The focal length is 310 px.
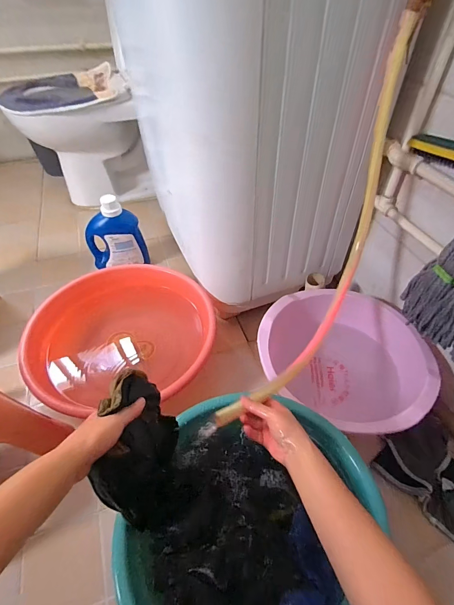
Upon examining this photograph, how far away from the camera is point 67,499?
64.8cm

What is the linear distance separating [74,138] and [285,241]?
1043 mm

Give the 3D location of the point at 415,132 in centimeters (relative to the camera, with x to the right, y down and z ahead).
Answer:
(38.8, -34.3, 65.5)

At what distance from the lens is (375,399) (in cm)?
76.4

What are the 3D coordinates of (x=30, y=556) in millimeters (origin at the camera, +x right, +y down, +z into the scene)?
(-374, 488, 585)

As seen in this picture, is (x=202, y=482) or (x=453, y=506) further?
(x=453, y=506)

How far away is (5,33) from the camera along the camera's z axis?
1.564m

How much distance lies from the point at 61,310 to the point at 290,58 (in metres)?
0.760

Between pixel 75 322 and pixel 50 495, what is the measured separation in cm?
63.2

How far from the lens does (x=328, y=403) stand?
788 mm

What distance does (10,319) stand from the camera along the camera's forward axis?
1071mm

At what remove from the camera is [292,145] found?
0.617 meters

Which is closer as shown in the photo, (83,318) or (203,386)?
(203,386)

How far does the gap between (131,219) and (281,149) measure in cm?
60.7

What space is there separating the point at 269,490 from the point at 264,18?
735mm

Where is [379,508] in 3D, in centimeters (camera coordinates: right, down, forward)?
(25.0, 34.0, 48.2)

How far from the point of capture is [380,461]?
70.5 cm

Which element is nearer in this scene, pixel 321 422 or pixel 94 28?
pixel 321 422

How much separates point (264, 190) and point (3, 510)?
0.626m

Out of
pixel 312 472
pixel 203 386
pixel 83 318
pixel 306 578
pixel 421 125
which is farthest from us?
pixel 83 318

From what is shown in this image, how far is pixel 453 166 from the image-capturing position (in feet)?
1.975

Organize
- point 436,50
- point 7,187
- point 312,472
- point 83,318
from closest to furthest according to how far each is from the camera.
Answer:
point 312,472 < point 436,50 < point 83,318 < point 7,187

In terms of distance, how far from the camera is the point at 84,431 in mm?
350
